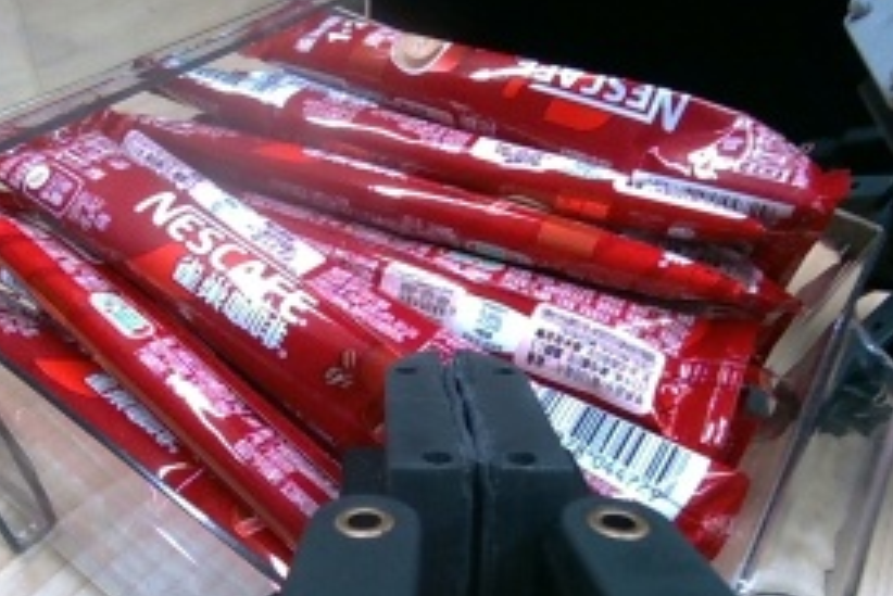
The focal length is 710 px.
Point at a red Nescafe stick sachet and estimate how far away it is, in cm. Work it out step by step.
Position in the image: (418, 206)
Edges: (145, 133), (789, 308)
Span in the image = √((789 − 145)² + (308 − 133)²) = 667 px
Real span ≈ 13.5 cm
Depth = focal length × real span / span in the image = 710 × 13.5 / 667 = 14.4 cm
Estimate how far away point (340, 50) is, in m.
0.17
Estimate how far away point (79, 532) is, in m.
0.16
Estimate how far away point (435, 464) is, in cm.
7.7
